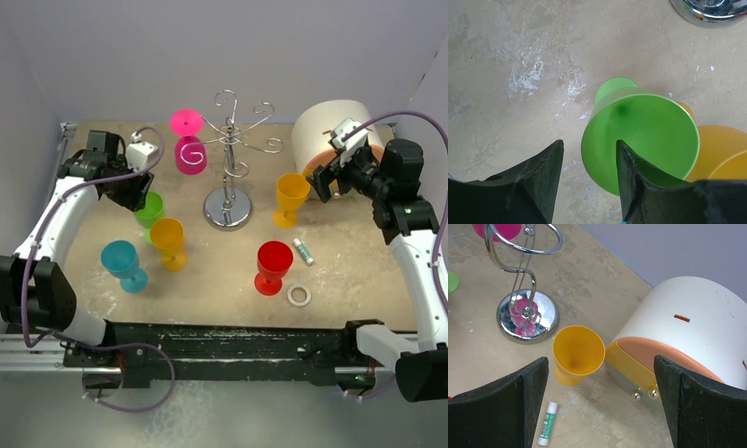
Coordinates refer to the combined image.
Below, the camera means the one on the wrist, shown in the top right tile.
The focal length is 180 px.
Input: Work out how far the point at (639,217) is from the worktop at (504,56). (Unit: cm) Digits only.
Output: 28.9
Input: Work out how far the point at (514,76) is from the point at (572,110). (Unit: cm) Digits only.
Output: 10.5
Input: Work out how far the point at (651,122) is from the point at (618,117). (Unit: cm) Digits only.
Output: 5.6
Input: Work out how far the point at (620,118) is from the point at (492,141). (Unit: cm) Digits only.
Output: 23.1
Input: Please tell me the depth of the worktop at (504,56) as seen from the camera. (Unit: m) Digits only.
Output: 0.273
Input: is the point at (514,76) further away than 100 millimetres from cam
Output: yes
